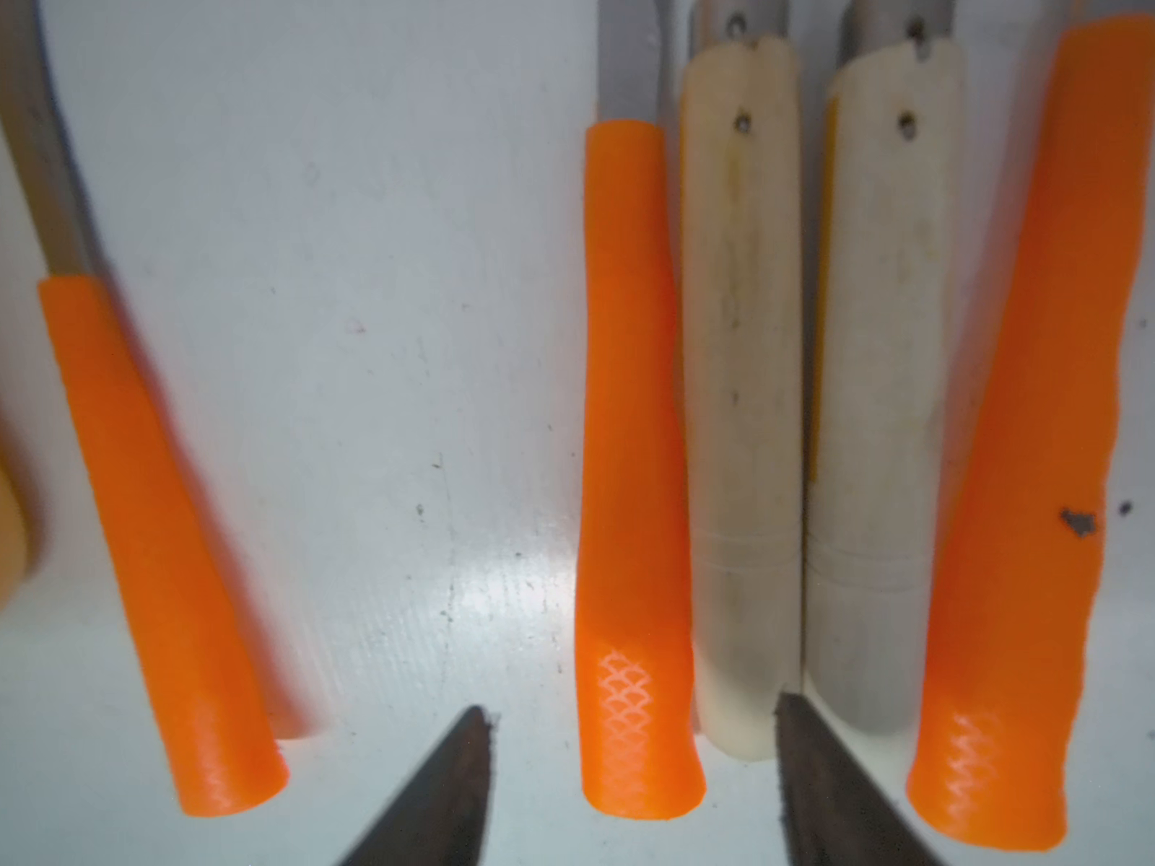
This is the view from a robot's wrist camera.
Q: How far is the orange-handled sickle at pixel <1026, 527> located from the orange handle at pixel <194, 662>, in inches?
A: 7.6 inches
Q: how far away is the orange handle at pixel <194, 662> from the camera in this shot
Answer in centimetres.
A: Around 12.9 centimetres.
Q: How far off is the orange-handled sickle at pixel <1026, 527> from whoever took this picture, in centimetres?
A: The camera is 8.9 centimetres from the orange-handled sickle at pixel <1026, 527>.
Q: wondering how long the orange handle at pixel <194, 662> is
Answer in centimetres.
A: Looks like 13.7 centimetres.
